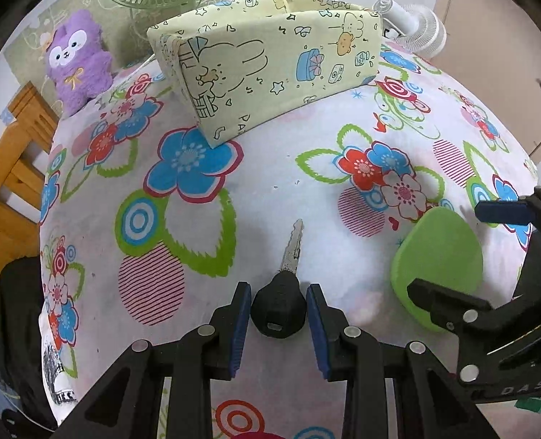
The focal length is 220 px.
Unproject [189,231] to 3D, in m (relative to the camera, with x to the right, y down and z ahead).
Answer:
(-0.056, 0.008, 0.146)

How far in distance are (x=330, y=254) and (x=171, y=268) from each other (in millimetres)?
105

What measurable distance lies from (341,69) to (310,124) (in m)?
0.068

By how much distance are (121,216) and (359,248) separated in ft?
0.614

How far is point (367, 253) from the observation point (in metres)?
0.133

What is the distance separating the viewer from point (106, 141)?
20.6 centimetres

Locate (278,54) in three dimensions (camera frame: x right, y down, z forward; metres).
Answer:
(0.005, -0.119, 0.127)

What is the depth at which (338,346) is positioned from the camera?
6.6 centimetres

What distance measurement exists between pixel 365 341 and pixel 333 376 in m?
0.017

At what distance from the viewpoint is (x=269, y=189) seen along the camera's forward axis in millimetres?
157

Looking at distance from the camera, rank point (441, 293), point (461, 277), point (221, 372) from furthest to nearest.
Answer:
point (461, 277), point (441, 293), point (221, 372)

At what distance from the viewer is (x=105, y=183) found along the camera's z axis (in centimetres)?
17.5

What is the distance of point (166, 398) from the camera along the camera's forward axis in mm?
95

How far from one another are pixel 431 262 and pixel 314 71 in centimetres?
17.7

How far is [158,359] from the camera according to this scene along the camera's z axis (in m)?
0.060

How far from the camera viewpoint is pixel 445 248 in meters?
0.122

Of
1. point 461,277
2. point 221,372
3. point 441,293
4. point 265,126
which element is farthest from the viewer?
point 265,126

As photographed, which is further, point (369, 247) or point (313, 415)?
point (369, 247)

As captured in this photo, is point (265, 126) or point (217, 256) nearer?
point (217, 256)

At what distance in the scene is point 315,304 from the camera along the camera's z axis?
3.76 inches

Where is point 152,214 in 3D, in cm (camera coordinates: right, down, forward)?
(-9.1, -0.5, 15.5)

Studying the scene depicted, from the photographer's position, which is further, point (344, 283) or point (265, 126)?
point (265, 126)

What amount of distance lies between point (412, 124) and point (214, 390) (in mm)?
287
